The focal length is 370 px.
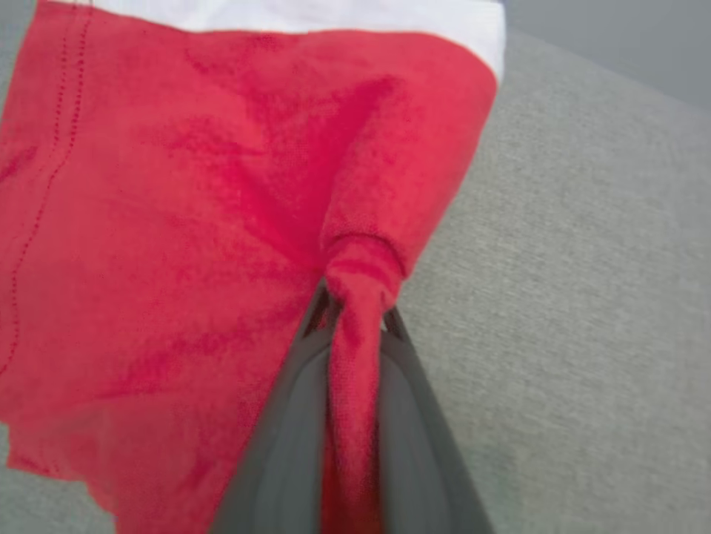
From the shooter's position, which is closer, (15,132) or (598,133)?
(15,132)

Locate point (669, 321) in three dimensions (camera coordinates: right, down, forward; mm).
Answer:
(140, 24, 158)

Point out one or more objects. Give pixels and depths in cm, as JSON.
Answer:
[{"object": "garment", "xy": [177, 222], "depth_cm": 13.1}]

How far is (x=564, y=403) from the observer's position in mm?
141

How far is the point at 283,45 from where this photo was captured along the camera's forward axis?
0.497ft

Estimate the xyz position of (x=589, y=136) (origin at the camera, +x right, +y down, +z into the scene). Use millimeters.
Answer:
(121, -68, 184)

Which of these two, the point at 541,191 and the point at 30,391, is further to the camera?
the point at 541,191

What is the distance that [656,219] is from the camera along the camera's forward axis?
173mm

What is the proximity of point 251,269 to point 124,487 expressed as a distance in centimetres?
8.3

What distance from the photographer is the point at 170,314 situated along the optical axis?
132mm

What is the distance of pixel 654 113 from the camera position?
0.202 meters

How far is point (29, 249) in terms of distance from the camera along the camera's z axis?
13.2 centimetres

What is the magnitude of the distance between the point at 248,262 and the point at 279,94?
7.2 centimetres

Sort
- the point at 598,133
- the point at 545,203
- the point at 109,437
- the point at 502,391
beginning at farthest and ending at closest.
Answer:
the point at 598,133, the point at 545,203, the point at 502,391, the point at 109,437

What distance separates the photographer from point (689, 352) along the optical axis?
0.155m

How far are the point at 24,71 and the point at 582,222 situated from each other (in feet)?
0.848

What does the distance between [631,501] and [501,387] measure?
0.219ft

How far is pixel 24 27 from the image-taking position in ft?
0.522
